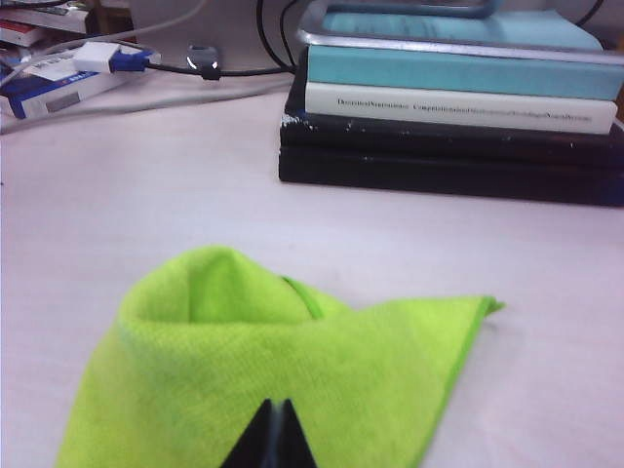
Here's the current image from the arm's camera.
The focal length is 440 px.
1. What's the range from the camera to the rag @ (263, 370) in centimetres?
14.8 centimeters.
2. The spot at pixel (591, 292) and the spot at pixel (609, 361): which is further from the camera?
The spot at pixel (591, 292).
3. What's the distance to the spot at pixel (498, 108) from the camera position in centimetres?
36.0 centimeters.
4. how far between the rag @ (263, 370) and the spot at pixel (498, 108)
Give it in centimetres.
30.5 centimeters.
5. The spot at pixel (157, 237) — depth in centimetres?
31.3 centimeters.
6. The spot at pixel (206, 354): less than 19 centimeters from camera? Write 1 for yes and 0 for no.
1
7. More than 100 centimeters between the camera and the spot at pixel (228, 54)? Write 1 for yes and 0 for no.
0
